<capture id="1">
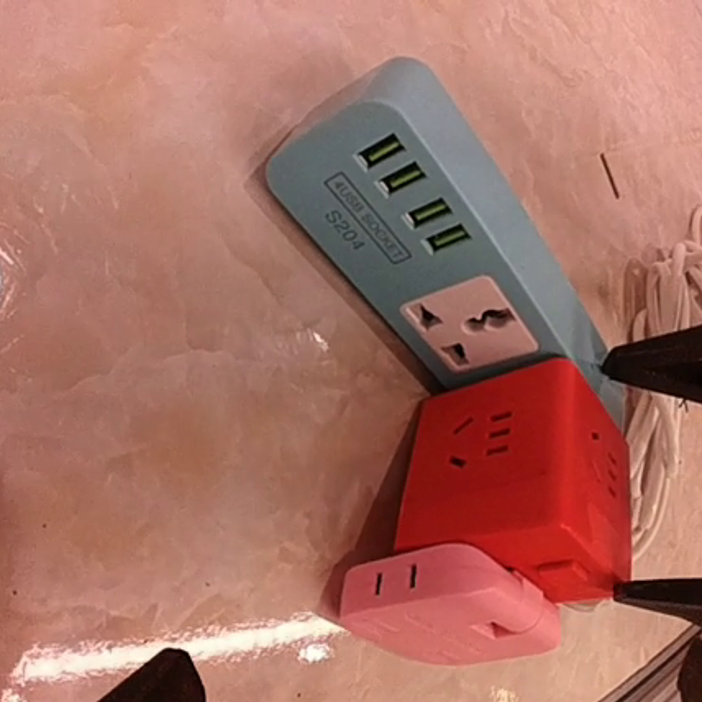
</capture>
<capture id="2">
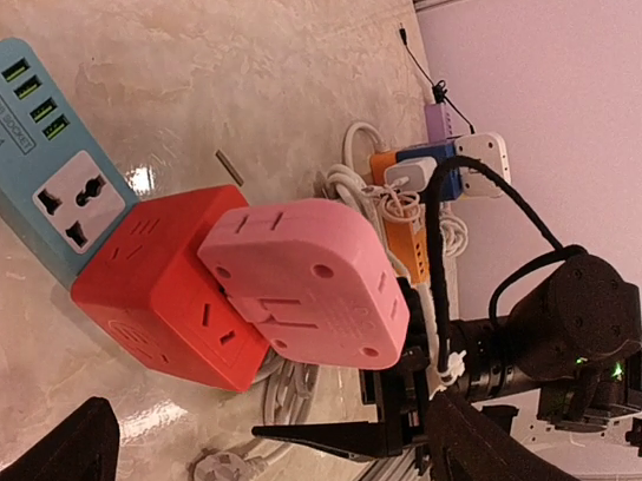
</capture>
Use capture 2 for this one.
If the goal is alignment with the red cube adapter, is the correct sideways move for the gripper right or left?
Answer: left
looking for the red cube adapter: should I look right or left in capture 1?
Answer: right
